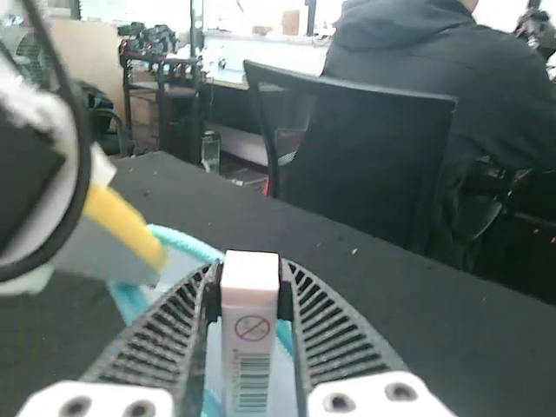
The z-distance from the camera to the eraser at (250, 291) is 0.12 m.
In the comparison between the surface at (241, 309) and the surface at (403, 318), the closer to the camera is the surface at (241, 309).
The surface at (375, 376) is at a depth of 0.08 m.
